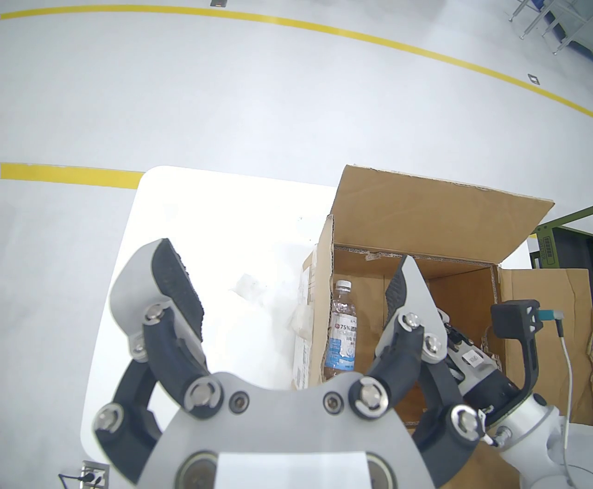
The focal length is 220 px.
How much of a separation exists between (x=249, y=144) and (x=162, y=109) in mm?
550

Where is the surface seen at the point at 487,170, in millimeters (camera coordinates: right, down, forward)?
(1344, -515, 1421)

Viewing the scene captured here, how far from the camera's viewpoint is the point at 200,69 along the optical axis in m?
1.334

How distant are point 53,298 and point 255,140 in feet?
4.120

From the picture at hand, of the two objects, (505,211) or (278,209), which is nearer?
(505,211)

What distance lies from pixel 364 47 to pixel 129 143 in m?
1.752

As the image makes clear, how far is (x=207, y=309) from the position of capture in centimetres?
43.2

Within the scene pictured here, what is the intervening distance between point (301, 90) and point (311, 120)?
0.243 m

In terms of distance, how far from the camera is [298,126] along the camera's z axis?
1313 mm

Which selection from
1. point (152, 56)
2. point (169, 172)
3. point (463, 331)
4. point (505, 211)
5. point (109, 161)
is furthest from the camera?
point (152, 56)

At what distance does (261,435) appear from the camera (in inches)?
2.01

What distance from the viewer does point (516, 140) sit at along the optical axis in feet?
5.052

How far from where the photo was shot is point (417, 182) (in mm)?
256

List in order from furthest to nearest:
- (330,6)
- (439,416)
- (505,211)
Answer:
(330,6)
(505,211)
(439,416)

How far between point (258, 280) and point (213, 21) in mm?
1985

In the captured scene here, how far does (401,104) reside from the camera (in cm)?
146.5

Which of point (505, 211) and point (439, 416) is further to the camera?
point (505, 211)

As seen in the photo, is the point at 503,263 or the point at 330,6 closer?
the point at 503,263

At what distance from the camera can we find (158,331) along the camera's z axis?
7.7cm

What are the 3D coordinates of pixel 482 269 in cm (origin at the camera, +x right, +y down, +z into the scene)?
(33.6, 4.0, 37.0)

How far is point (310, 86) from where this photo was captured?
4.594 feet

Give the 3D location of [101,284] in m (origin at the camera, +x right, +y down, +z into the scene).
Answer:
(-0.855, 0.171, 0.971)

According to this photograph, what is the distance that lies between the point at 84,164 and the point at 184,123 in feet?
1.847
